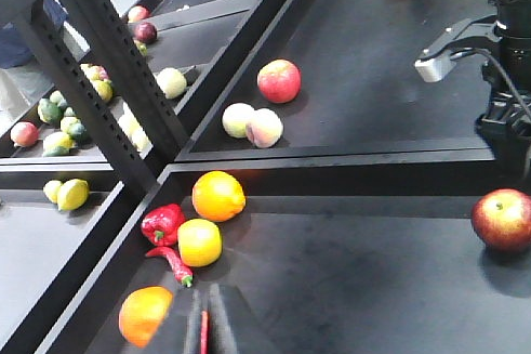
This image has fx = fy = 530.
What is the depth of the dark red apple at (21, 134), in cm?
153.3
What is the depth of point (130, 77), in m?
1.012
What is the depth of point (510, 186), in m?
0.724
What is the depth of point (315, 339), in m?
0.715
